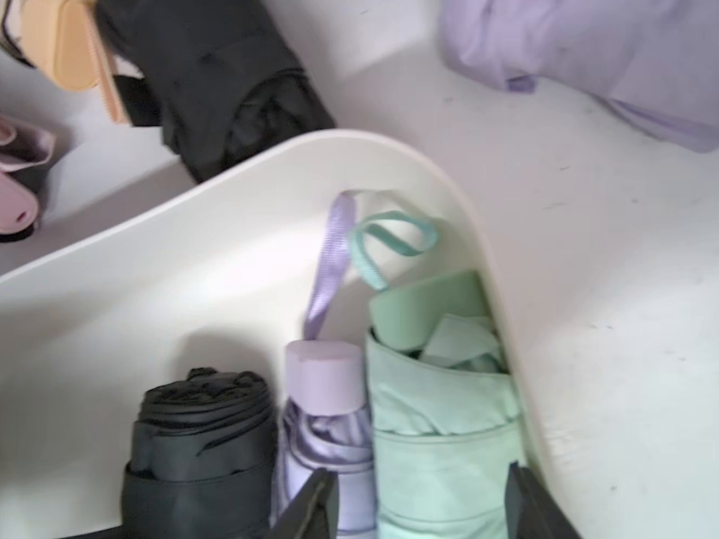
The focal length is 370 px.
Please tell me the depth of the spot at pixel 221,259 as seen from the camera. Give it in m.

Close to 0.22 metres.

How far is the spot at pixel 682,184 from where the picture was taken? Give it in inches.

Depth: 6 inches.

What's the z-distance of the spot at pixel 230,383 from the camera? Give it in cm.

Its depth is about 20 centimetres.

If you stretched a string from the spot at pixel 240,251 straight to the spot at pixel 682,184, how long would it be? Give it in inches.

Somewhere around 9 inches.

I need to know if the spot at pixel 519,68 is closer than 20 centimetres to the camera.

yes

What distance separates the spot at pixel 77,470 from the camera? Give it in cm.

It's 26 centimetres away.

